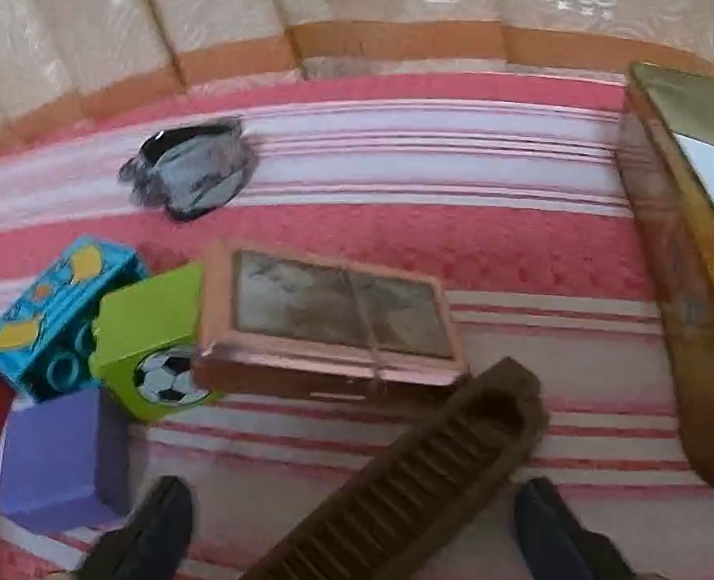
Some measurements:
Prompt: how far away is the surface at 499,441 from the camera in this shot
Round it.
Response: roughly 5 in

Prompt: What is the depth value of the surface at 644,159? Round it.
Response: roughly 7 in

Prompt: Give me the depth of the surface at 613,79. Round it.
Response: roughly 13 in

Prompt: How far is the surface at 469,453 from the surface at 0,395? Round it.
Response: roughly 7 in

